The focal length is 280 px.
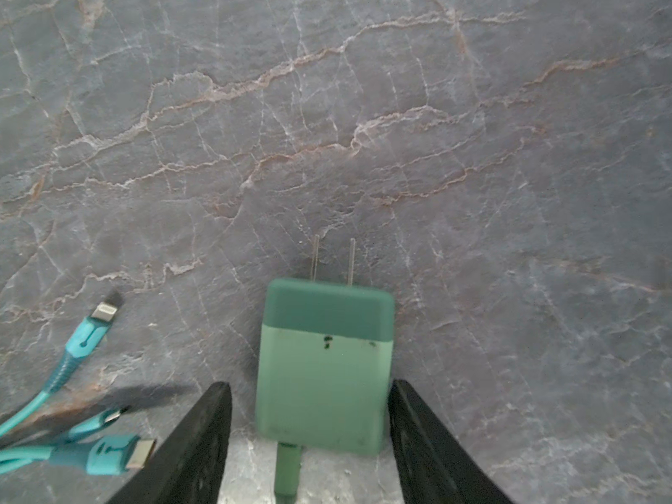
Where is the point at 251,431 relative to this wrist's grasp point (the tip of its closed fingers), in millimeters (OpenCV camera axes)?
(-26, 18, 14)

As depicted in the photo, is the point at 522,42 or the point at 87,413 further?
the point at 522,42

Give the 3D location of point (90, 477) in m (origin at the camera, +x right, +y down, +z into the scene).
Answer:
(-0.098, 0.084, 0.106)

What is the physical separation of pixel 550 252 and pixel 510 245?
1.6cm

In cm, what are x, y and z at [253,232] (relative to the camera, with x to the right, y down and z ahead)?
(-3.5, -0.8, 11.6)

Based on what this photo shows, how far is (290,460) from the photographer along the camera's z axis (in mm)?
93

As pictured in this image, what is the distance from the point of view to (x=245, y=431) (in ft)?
0.361

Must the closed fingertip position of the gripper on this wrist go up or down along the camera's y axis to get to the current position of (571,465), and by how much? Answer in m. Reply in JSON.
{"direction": "down", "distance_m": 0.026}

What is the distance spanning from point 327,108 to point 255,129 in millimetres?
33

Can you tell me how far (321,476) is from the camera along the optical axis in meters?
0.111

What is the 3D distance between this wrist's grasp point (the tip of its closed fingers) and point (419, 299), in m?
0.055

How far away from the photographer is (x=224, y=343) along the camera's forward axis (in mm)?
112

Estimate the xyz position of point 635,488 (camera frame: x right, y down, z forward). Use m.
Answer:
(0.108, 0.080, 0.115)

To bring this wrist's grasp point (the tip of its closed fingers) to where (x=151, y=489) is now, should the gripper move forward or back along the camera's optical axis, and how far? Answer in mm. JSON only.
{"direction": "back", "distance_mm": 38}

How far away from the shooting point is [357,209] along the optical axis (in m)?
0.119

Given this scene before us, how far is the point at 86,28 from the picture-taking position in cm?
12.2

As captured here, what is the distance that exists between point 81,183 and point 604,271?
8.76 inches

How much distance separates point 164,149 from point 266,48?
63mm

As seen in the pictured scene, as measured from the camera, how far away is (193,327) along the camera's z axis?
0.112m

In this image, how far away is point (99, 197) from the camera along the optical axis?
0.379 feet

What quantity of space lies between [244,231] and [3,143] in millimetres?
122

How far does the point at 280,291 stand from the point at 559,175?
12.2 cm

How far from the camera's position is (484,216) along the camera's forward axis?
12.1 cm
